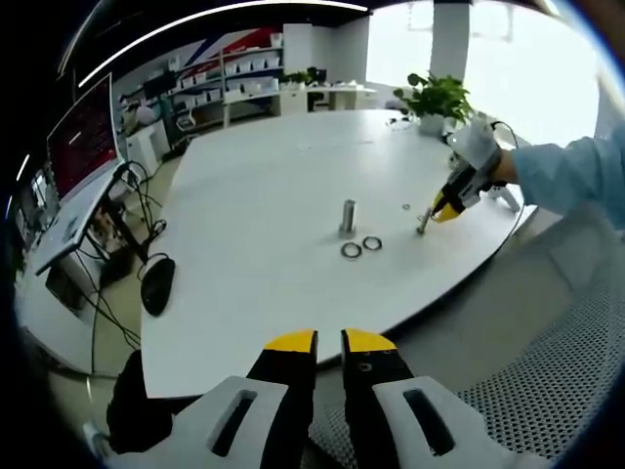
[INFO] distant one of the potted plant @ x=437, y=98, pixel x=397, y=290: the potted plant @ x=437, y=98
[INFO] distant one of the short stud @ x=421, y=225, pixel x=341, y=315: the short stud @ x=421, y=225
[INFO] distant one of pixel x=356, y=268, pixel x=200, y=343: pixel x=356, y=268
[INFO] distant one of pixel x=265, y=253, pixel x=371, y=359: pixel x=265, y=253
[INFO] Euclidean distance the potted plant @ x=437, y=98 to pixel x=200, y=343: 118.5 centimeters
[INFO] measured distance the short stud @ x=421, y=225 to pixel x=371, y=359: 33.4 centimeters
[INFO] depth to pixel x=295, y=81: 272.5 centimeters
